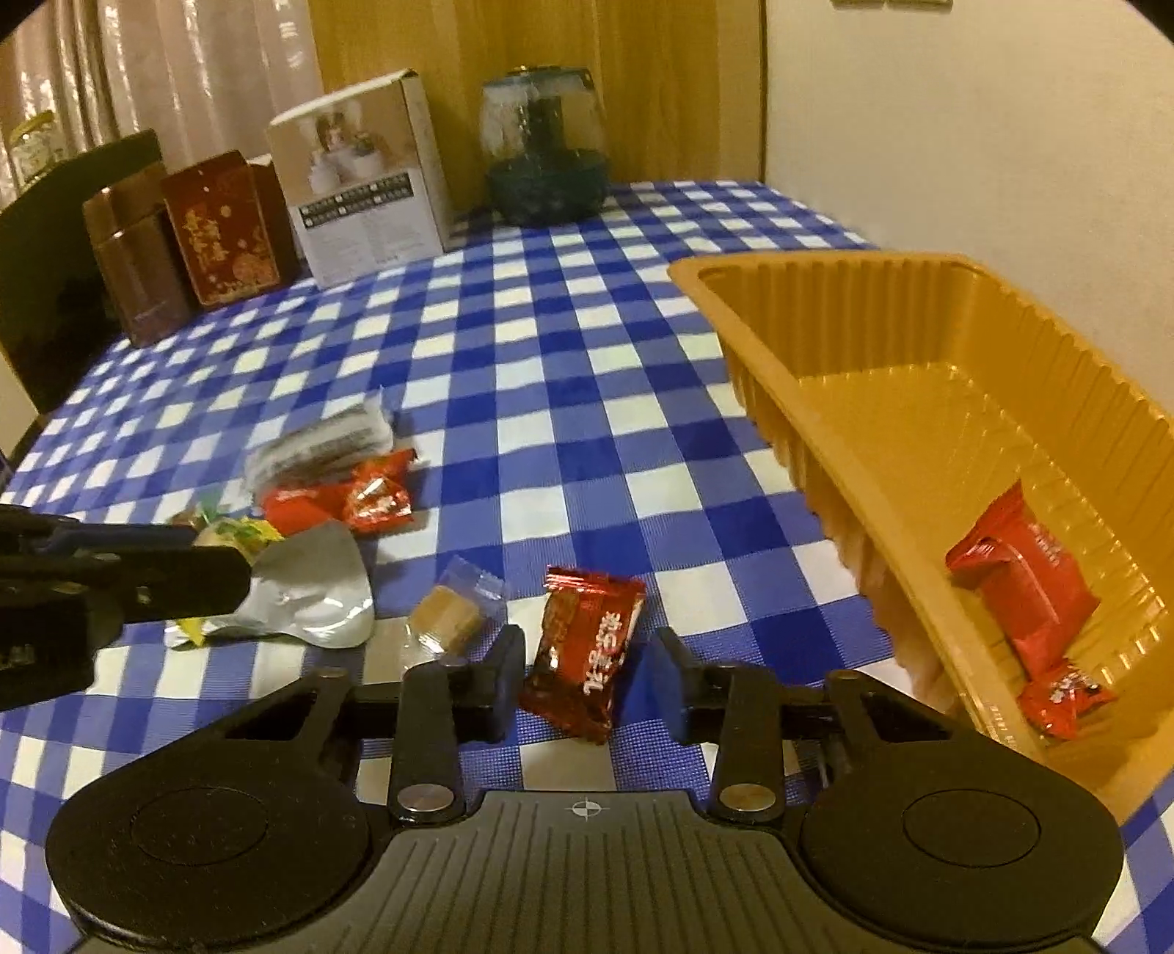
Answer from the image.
[request] Any idea how wide the dark red snack is?
[reply] It measures about 2.7 centimeters.
[request] Which is more close to camera, the orange tray or the dark red snack?
[reply] The dark red snack is closer.
